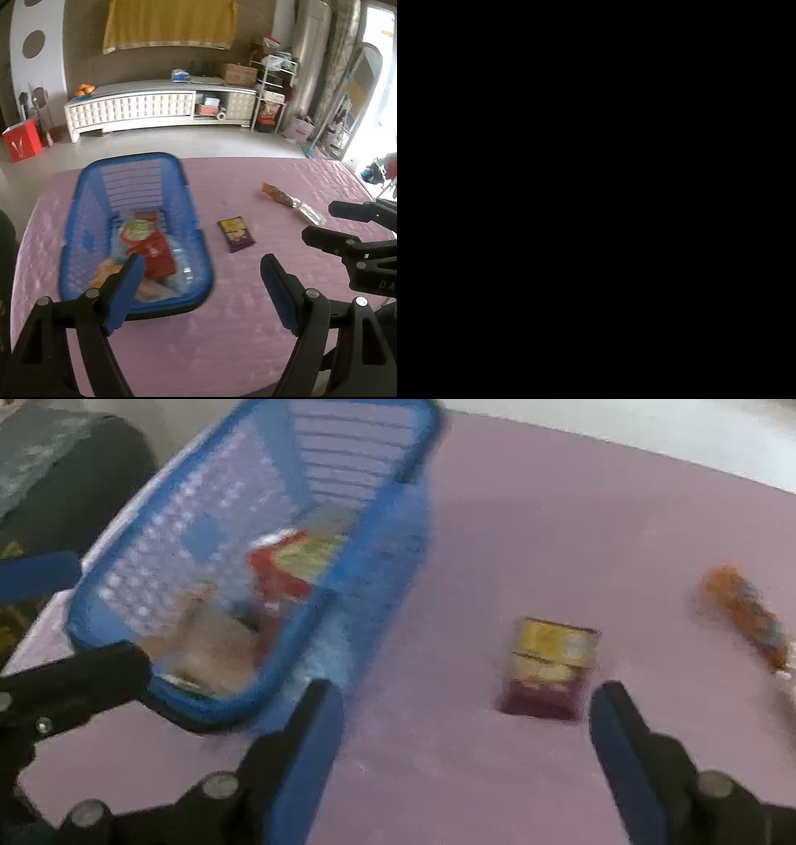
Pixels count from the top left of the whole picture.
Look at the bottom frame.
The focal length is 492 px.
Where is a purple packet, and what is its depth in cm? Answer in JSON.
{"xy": [548, 666], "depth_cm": 32.4}
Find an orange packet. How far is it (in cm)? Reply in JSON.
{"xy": [745, 615], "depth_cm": 32.1}
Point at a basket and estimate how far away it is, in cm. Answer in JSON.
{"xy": [375, 531], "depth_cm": 26.1}
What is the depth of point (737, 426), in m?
1.212
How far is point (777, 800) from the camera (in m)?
0.247
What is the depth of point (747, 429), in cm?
119.9
